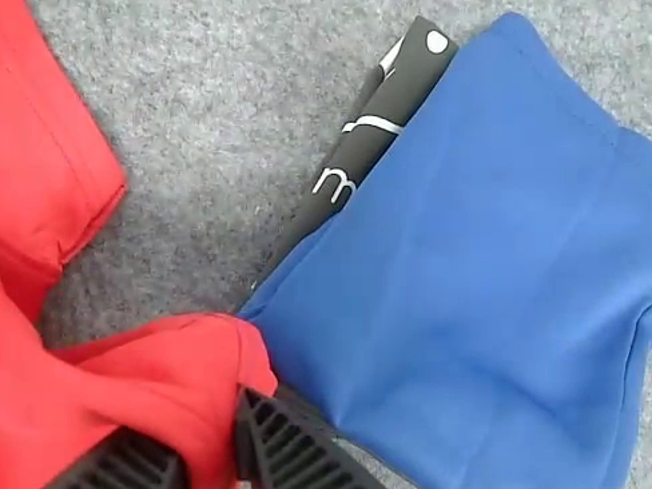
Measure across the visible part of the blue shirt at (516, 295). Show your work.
True size ≈ 13.3 cm
Edges: (371, 173), (639, 400)
Apparent size = √((639 - 371)² + (400 - 173)²) = 351 px
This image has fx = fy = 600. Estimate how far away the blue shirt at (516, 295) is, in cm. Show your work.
Distance from the camera = focal length × true size / apparent size = 600 × 13.3 / 351 = 22.7 cm
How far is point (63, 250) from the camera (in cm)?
20.3
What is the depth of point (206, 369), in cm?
13.3
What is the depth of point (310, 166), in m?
0.251
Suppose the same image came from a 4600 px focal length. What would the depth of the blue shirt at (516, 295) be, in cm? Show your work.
Distance from the camera = focal length × true size / apparent size = 4600 × 13.3 / 351 = 174.3 cm
